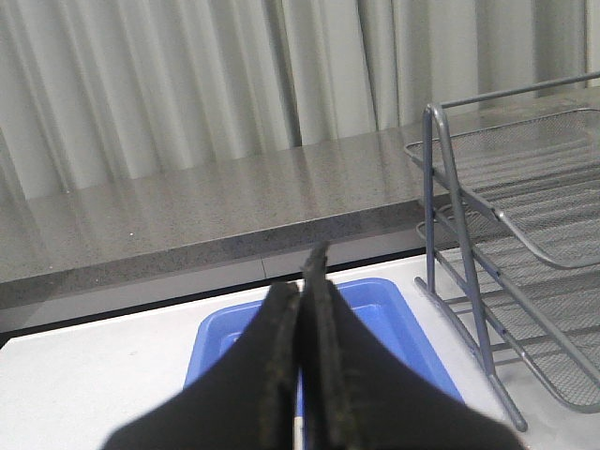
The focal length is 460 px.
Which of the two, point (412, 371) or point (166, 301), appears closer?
point (412, 371)

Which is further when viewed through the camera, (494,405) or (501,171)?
(501,171)

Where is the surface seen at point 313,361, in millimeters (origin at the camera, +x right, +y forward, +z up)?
(3, 97, -33)

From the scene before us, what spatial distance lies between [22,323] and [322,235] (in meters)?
0.50

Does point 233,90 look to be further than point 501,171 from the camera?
Yes

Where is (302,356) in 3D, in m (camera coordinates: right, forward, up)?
(0.000, 0.106, -0.035)

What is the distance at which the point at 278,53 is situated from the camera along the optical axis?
122.0cm

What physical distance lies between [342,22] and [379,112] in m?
0.26

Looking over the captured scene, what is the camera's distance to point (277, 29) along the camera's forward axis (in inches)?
47.55

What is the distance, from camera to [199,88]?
1.25m

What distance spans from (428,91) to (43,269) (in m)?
1.05

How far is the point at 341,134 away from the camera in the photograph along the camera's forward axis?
1290 mm

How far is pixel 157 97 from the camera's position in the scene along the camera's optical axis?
1227mm

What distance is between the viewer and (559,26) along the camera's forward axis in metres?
1.24

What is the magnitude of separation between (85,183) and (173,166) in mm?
240

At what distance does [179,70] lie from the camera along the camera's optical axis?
47.74 inches

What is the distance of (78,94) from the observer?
4.013 feet
